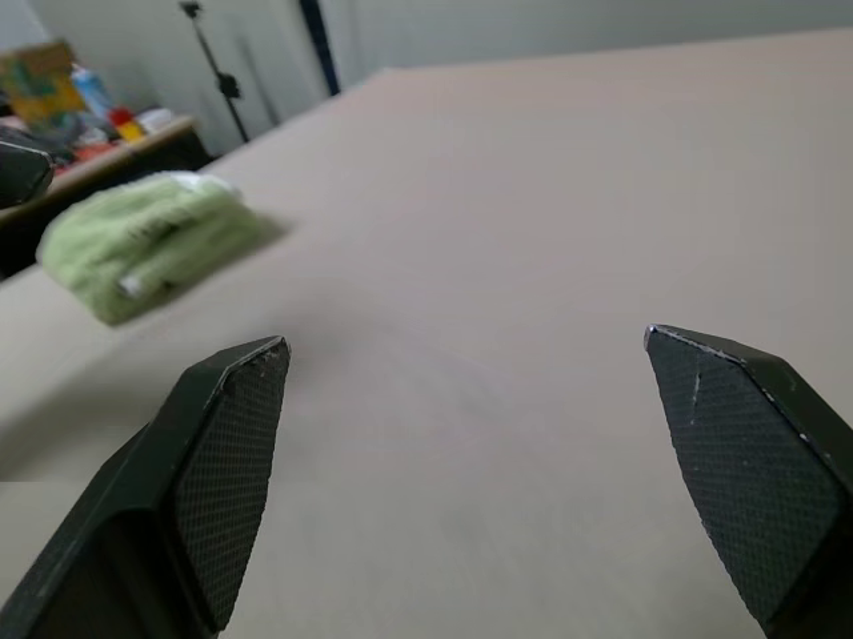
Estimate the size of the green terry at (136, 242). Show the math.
Real span ≈ 15.0 cm
Opposite edges: (66, 286), (227, 187)
Apparent span = √((227 - 66)² + (286 - 187)²) = 189 px
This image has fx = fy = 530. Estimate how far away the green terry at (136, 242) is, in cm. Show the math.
Distance = focal length · real span / apparent span = 530 · 15.0 / 189 = 42.1 cm
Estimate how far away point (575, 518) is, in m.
0.18
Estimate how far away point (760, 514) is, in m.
0.07
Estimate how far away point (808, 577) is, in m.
0.06
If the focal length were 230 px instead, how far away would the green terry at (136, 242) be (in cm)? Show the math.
Distance = focal length · real span / apparent span = 230 · 15.0 / 189 = 18.3 cm
